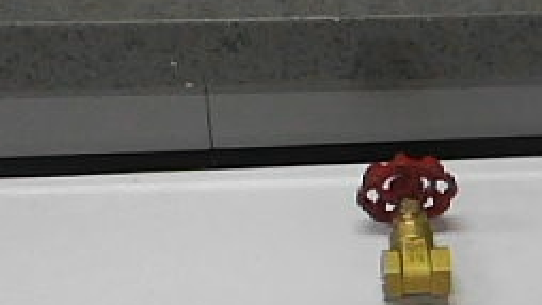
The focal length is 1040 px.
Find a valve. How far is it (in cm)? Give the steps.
Pixel: (406, 190)
Endpoints: (406, 154), (406, 297)
Size in pixels = 297 − 154 = 143 px
True size ≈ 7.5 cm
Depth = focal length × true size ÷ size in pixels = 1040 × 7.5 ÷ 143 = 54.5 cm
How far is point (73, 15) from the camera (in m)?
0.540
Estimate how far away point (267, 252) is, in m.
0.544
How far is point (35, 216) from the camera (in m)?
0.566
